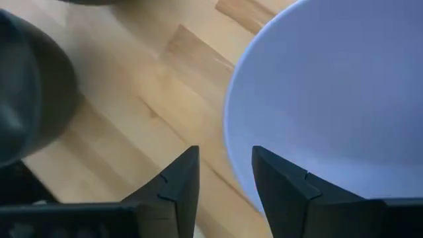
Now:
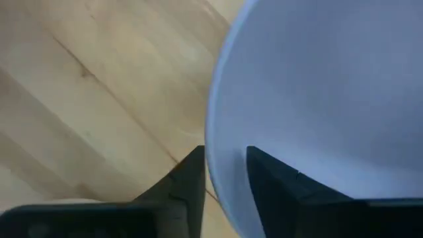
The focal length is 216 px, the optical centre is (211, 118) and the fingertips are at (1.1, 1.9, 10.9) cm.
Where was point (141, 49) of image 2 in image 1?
[189, 97]
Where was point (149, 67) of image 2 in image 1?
[195, 108]
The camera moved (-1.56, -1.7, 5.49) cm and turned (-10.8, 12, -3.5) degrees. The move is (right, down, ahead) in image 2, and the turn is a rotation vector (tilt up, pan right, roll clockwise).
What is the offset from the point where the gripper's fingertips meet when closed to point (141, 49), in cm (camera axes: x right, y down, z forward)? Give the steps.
In image 1: (189, 97)
Lens distortion: small
With the camera's turn undone = (189, 97) rotated by (10.8, -12, 3.5) degrees = (142, 50)
Shift in x = 142 - 141 = 1 px, too small to triangulate
Depth by eye: about 14.1 cm
Right of the camera = (x - centre x) * depth / focal length = (141 - 211) * 14.1 / 216 = -4.6 cm
Down from the camera = (y - centre y) * depth / focal length = (49 - 118) * 14.1 / 216 = -4.5 cm
Offset = (right, down, depth) - fingertips = (-4.6, -4.5, 14.1) - (1.1, 1.9, 10.9) = (-5.7, -6.4, 3.2) cm
Would the fingertips close on that exact spot? no
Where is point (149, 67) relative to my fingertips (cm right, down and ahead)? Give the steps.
In image 1: (195, 108)
Lens distortion: small
With the camera's turn undone = (195, 108) rotated by (10.8, -12, 3.5) degrees = (149, 62)
Shift in y = 62 - 67 = -5 px, too small to triangulate
Depth by eye: about 14.3 cm
Right of the camera = (x - centre x) * depth / focal length = (149 - 211) * 14.3 / 216 = -4.1 cm
Down from the camera = (y - centre y) * depth / focal length = (67 - 118) * 14.3 / 216 = -3.4 cm
Offset = (right, down, depth) - fingertips = (-4.1, -3.4, 14.3) - (1.1, 1.9, 10.9) = (-5.2, -5.3, 3.4) cm
Would the fingertips close on that exact spot? no
